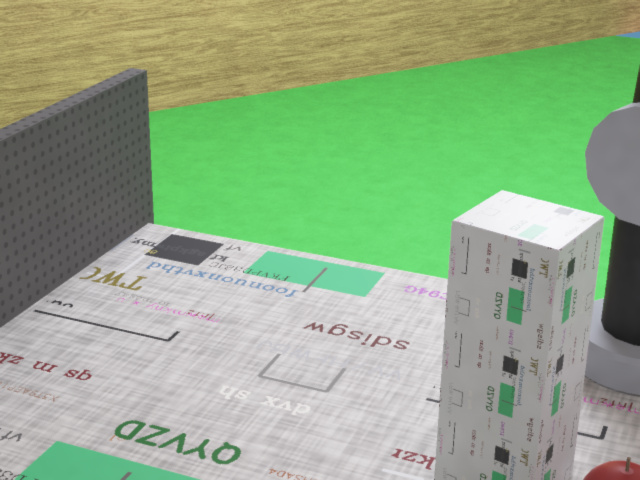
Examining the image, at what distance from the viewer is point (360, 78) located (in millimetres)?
4363

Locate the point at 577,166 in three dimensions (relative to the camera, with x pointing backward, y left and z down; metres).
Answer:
(-3.517, -0.788, -0.225)

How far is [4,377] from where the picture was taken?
96.7cm

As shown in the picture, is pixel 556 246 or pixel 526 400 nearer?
pixel 556 246

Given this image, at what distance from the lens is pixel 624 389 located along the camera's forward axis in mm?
952

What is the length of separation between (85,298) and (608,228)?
2.22 m

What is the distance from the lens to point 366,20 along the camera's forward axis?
14.106 ft

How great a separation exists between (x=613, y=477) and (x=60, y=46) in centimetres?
320.4

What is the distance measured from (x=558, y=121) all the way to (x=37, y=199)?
3.07 metres

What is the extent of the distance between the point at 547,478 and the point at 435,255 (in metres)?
2.11

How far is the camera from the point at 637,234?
0.93 metres

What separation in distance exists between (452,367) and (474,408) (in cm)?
3.2

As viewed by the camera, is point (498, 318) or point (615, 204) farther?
point (615, 204)

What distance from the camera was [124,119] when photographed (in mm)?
1186

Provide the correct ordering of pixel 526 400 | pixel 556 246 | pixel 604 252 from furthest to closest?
pixel 604 252 → pixel 526 400 → pixel 556 246

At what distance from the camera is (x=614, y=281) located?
96.3 centimetres

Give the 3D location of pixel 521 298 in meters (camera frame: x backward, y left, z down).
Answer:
(-0.743, -0.130, 0.038)

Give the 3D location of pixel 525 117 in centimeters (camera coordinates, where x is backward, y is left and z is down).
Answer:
(-395.4, -70.7, -42.2)

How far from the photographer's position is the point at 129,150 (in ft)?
3.96

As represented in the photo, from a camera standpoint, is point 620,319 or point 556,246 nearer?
point 556,246

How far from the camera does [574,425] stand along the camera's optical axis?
82.6 centimetres

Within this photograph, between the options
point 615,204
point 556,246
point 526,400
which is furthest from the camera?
point 615,204

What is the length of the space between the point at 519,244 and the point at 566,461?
0.638ft
